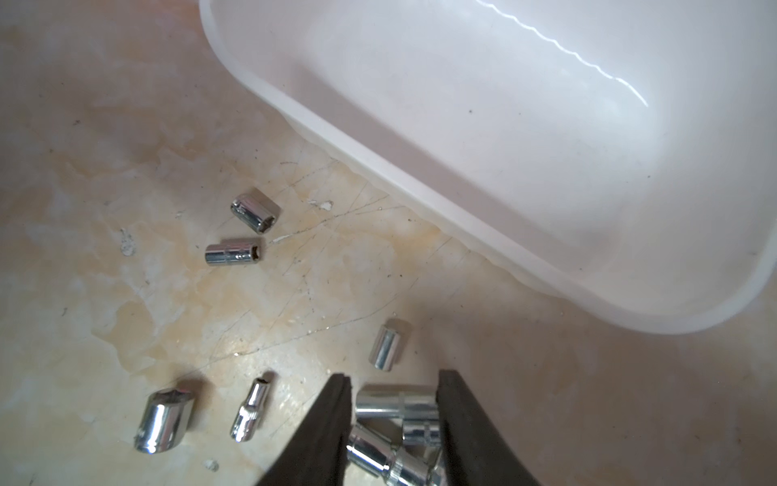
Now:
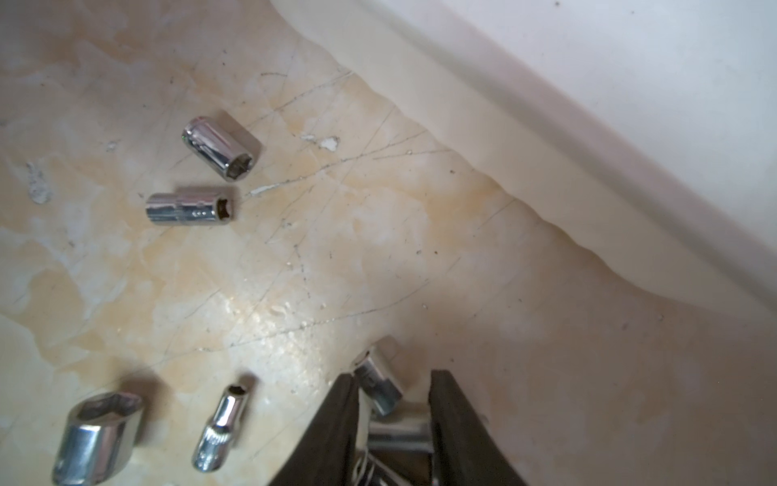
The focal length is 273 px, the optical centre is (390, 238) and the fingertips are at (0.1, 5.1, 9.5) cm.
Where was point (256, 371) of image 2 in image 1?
[275, 368]
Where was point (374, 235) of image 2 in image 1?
[358, 266]
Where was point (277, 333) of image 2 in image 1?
[290, 339]
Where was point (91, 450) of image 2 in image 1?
[162, 424]
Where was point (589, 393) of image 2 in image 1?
[516, 372]
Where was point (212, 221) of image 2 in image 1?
[248, 261]
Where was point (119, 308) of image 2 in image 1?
[178, 326]
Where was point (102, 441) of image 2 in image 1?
[169, 418]
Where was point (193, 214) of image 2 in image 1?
[236, 257]
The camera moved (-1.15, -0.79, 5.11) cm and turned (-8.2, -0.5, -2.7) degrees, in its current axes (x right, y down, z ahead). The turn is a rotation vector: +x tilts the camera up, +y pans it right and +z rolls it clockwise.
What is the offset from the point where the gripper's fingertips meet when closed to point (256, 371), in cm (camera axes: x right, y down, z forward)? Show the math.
Match in image 1: (275, 368)
Lens distortion: small
With the camera's turn undone = (275, 368) rotated by (8.2, 0.5, 2.7) degrees = (279, 317)
Parallax in y = 317 - 371 = -54 px
Pixels from centre = 317 - 238 = 79 px
Depth = (focal length * move down - pixels from centre * move ahead) / parallax = (273 * (-0.79) - 79 * 5.11) / (-54) = (-215.67 - 403.69) / (-54) = -619.36 / (-54) = 11.5 cm
Right of the camera ≈ -5.7 cm
Down from the camera ≈ 5.2 cm
From the fingertips = (right, down, depth) - fingertips = (-5.7, 5.2, 11.5) - (0.1, 5.1, 9.5) = (-5.8, 0.1, 2.0) cm
If I closed now, would that point be between the fingertips? no
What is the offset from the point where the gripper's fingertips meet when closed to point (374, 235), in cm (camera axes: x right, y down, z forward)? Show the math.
Match in image 1: (358, 266)
Lens distortion: small
With the camera's turn undone = (358, 266) rotated by (8.2, 0.5, 2.7) degrees = (360, 225)
Parallax in x = 360 - 374 = -14 px
Pixels from centre = 360 - 390 = -30 px
Depth = (focal length * move right - pixels from centre * move ahead) / parallax = (273 * (-1.15) - (-30) * 5.11) / (-14) = (-313.95 - (-153.3)) / (-14) = -160.65 / (-14) = 11.5 cm
Right of the camera = (x - centre x) * depth / focal length = (374 - 390) * 11.5 / 273 = -0.7 cm
Down from the camera = (y - centre y) * depth / focal length = (235 - 238) * 11.5 / 273 = -0.1 cm
From the fingertips = (right, down, depth) - fingertips = (-0.7, -0.1, 11.5) - (0.1, 5.1, 9.5) = (-0.8, -5.2, 2.0) cm
If I closed now, would that point be between the fingertips? no
